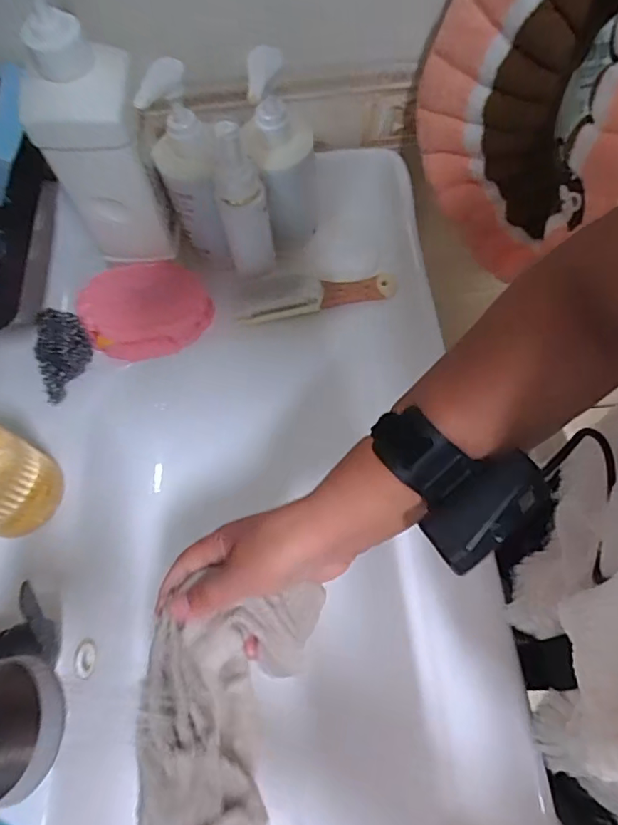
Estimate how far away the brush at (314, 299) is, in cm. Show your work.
Opposite edges: (235, 305), (393, 278)
True size across the line of sight ≈ 16.2 cm
Apparent size = √((393 − 235)² + (305 − 278)²) = 160 px
Focal length ≈ 520 px
Depth = focal length × true size / apparent size = 520 × 16.2 / 160 = 52.6 cm
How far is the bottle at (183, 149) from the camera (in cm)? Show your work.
Opposite edges: (157, 58), (228, 266)
True size across the line of sight ≈ 19.9 cm
Apparent size = √((228 − 157)² + (266 − 58)²) = 220 px
Depth = focal length × true size / apparent size = 520 × 19.9 / 220 = 47.0 cm
